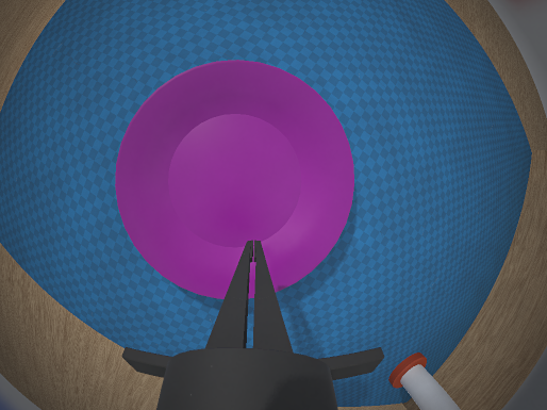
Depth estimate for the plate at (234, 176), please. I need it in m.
0.210 metres.
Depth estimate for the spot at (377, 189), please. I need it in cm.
24.3 centimetres.
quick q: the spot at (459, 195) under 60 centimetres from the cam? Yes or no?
Yes.
